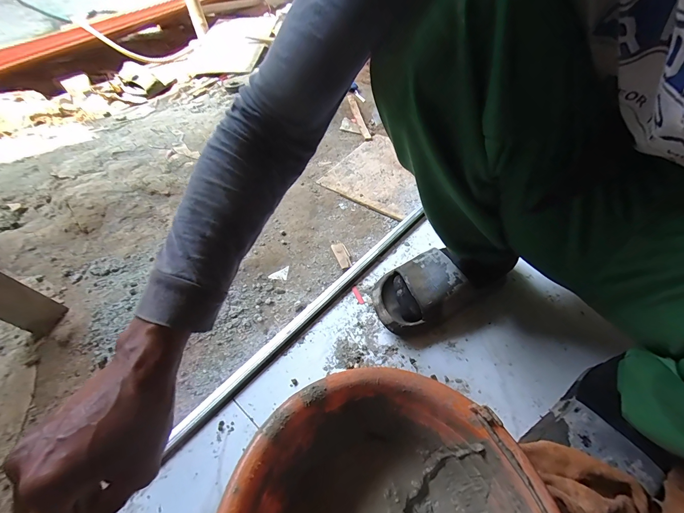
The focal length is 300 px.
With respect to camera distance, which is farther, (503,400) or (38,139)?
(38,139)

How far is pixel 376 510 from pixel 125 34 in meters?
2.751

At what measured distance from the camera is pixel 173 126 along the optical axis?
987 millimetres

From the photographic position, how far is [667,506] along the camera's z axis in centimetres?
29.7

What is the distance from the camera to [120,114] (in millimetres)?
1268

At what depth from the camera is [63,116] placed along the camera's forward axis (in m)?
1.228

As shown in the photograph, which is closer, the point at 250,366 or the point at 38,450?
the point at 38,450

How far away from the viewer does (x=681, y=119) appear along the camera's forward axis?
0.551 ft

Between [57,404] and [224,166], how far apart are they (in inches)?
19.09

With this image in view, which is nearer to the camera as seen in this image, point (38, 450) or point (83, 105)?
point (38, 450)

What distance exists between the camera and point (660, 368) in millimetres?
261

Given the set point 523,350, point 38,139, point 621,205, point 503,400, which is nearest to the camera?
point 621,205

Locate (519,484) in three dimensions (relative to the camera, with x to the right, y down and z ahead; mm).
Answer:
(140, 180, 240)

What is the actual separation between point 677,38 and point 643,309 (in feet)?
0.820

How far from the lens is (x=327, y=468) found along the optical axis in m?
0.302

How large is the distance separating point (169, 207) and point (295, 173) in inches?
20.30

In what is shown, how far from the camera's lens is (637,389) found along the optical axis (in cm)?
28.3

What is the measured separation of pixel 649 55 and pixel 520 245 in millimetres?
249

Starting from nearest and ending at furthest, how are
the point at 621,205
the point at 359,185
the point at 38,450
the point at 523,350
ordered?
the point at 38,450
the point at 621,205
the point at 523,350
the point at 359,185

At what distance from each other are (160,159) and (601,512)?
1.008 m

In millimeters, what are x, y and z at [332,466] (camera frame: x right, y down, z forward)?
(-9, 210, 304)

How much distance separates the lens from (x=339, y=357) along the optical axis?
0.463 meters

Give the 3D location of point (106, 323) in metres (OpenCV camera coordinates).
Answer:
(-0.413, 0.118, 0.534)
